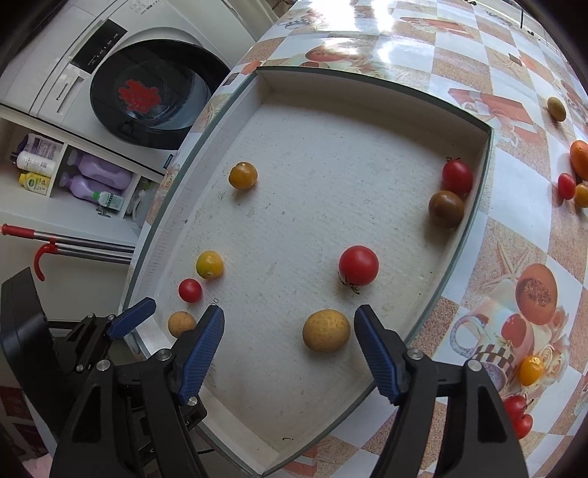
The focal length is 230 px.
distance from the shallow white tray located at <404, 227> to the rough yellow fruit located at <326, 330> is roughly 7.9 cm
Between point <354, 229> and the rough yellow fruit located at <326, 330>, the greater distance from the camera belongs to point <354, 229>.
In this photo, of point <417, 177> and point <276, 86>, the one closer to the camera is point <417, 177>.
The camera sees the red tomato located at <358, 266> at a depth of 11.7 cm.
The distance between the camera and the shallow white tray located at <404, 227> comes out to 12.8 cm.
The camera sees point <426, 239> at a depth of 12.2 cm.
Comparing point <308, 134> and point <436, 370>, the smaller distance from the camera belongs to point <436, 370>.
